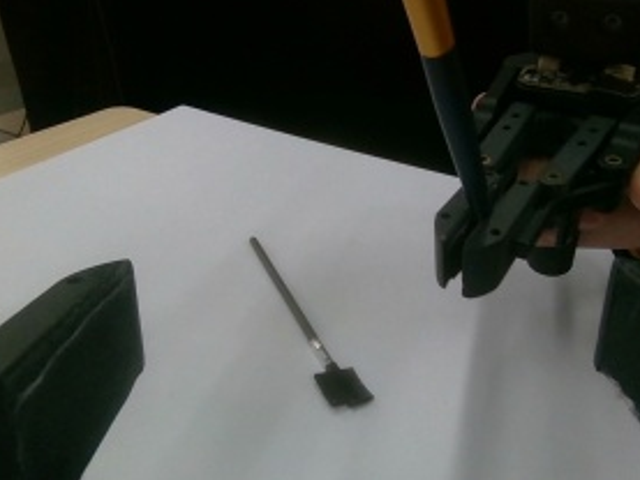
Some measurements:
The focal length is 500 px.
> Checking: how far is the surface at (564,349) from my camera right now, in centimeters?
31cm
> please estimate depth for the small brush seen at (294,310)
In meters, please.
0.31m
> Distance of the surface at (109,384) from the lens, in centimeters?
8cm
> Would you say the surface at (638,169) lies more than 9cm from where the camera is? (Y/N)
Y
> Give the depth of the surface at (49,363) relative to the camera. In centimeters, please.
6cm
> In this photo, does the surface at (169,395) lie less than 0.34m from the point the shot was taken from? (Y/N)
Y
